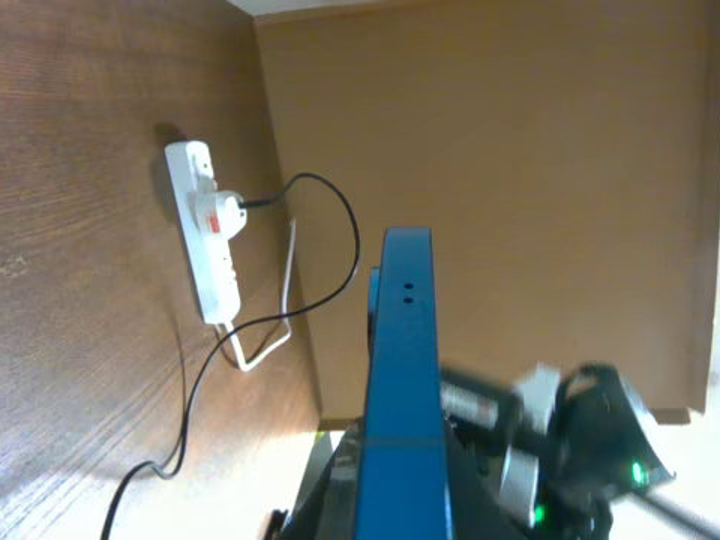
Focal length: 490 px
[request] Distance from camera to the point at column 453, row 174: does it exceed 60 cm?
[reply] yep
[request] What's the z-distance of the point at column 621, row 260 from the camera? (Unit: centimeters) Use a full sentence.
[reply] Along the camera's viewing axis, the point at column 621, row 260 is 86 cm out.
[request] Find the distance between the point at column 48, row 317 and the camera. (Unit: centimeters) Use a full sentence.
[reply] The distance from the camera to the point at column 48, row 317 is 36 cm.
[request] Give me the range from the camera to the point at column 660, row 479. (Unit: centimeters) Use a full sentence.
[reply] The estimated depth of the point at column 660, row 479 from the camera is 23 cm.
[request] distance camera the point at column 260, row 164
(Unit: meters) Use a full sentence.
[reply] The z-distance from the camera to the point at column 260, row 164 is 0.81 m.
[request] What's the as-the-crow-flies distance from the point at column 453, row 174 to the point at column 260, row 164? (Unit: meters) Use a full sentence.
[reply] The real-world distance between the point at column 453, row 174 and the point at column 260, row 164 is approximately 0.34 m.
